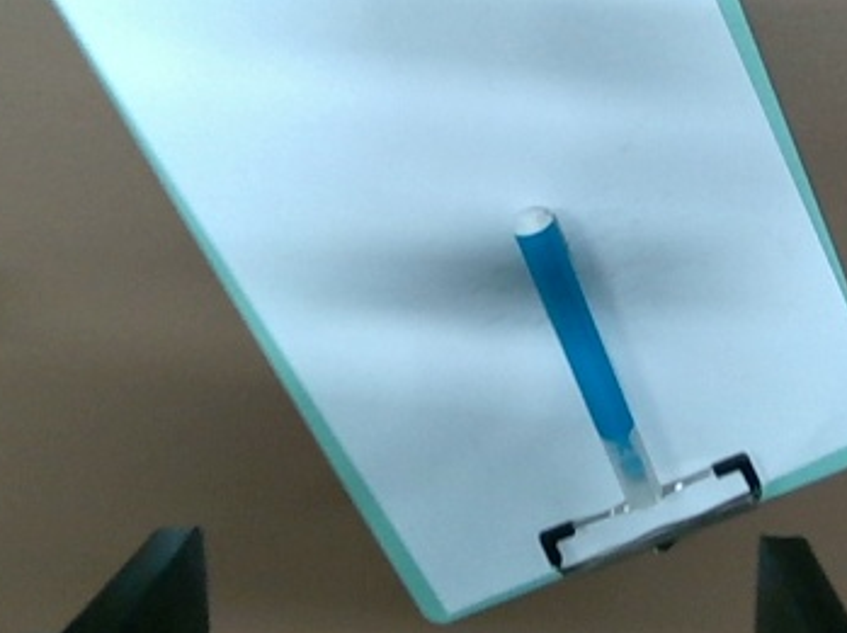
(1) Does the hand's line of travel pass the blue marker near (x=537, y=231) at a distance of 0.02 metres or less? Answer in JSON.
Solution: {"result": false}
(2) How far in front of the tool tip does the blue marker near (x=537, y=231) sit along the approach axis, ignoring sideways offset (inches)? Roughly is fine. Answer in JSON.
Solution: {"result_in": 7}
